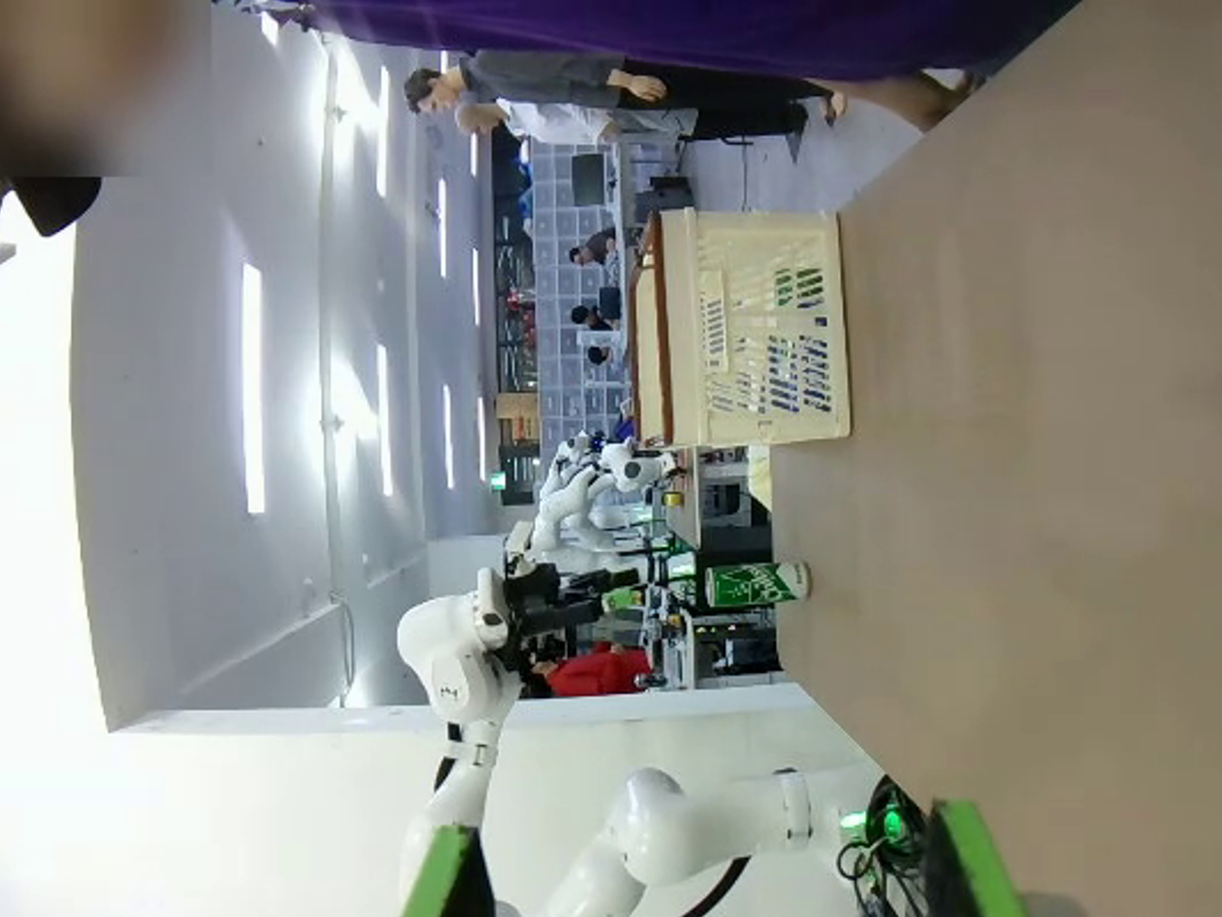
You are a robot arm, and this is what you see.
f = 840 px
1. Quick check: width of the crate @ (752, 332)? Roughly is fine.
188 mm
